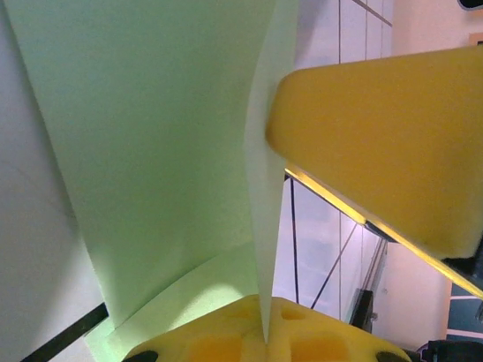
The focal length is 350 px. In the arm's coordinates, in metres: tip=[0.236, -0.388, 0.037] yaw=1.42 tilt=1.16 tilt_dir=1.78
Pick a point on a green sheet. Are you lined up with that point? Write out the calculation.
Green sheet: pixel (140, 62)
Spot straight below the gripper: (178, 295)
Gap right in the image ≈ -0.013 m
Gap up in the image ≈ 0.065 m
Image right, in the arm's axes = (cos(yaw), sin(yaw)) = (cos(1.42), sin(1.42)) = (0.150, 0.989)
Image up, in the arm's axes = (-sin(yaw), cos(yaw)) = (-0.989, 0.150)
Move = gap right × image right + gap up × image up = -0.013 × (0.150, 0.989) + 0.065 × (-0.989, 0.150) = (-0.066, -0.003) m
New position = tip + move = (0.236, -0.388) + (-0.066, -0.003) = (0.170, -0.391) m
Distance to move = √((-0.066)² + (-0.003)²) = 0.066 m
Lined up (within 0.02 m)? 0.066 ≥ 0.02, so no
